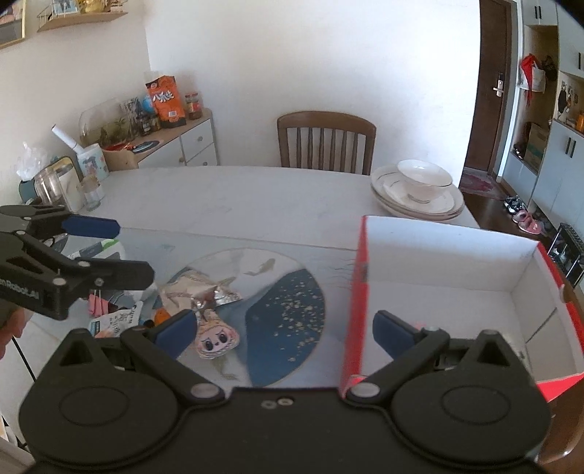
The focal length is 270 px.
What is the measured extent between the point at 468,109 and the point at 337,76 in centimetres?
63.1

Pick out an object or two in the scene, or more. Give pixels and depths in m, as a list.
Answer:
- white printed sachet (116, 321): 0.303 m
- pink cartoon-face packet (215, 339): 0.290 m
- white bowl (425, 179): 0.467 m
- brown wooden slat-back chair (326, 142): 1.190 m
- long white marble-look table (255, 197): 0.580 m
- crumpled silver foil wrapper (204, 289): 0.335 m

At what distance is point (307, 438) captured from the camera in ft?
0.14

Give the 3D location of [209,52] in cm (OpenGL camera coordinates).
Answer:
(-37.3, 95.5, -102.1)

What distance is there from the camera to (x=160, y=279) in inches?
15.78

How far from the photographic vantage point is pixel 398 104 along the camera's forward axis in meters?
1.02

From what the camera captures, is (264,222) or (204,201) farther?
(204,201)

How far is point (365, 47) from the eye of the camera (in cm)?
89.0

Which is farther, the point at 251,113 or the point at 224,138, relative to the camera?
the point at 224,138

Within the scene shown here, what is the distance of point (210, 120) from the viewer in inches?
48.66

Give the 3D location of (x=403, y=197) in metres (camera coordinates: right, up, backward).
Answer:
(0.232, 0.105, -0.498)

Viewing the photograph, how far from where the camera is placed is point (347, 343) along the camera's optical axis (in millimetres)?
304

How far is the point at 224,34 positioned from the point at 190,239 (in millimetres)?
1101

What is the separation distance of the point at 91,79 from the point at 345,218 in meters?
1.20

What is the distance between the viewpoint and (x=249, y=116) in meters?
1.22

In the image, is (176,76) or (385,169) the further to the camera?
(176,76)

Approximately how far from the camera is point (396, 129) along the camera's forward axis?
1099mm

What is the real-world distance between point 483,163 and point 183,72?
3039 millimetres
